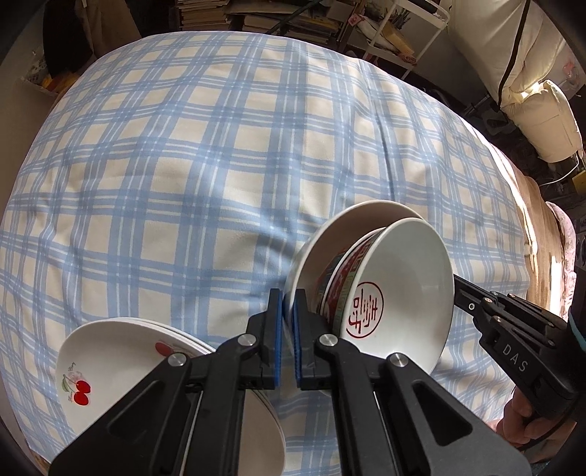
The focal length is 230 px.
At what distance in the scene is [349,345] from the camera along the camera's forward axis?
0.249 feet

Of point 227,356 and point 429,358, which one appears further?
point 429,358

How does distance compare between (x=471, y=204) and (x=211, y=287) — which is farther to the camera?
(x=471, y=204)

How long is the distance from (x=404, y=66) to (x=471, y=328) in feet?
2.613

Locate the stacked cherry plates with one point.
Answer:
(110, 366)

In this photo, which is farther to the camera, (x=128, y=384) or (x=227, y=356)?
(x=128, y=384)

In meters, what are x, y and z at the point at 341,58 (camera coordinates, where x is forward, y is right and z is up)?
(0.243, 0.075, 0.261)

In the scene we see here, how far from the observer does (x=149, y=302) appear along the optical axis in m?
0.134

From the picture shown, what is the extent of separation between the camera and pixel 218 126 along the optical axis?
6.76 inches

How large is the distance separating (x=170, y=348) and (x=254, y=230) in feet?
0.324

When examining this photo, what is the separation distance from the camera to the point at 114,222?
0.435 ft

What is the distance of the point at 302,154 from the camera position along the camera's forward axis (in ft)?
0.584

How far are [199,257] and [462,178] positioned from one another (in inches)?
12.87

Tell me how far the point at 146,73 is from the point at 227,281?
26.7 centimetres

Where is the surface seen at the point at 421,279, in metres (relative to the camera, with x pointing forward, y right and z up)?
(0.145, 0.097, -0.031)

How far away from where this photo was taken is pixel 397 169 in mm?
203

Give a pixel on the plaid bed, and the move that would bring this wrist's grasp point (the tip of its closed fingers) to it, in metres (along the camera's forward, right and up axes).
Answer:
(205, 176), offset (0.028, -0.064, 0.082)

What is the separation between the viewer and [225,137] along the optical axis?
17.0 centimetres

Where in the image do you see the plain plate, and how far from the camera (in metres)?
[322,242], 0.125 metres

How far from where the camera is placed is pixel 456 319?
18.3cm
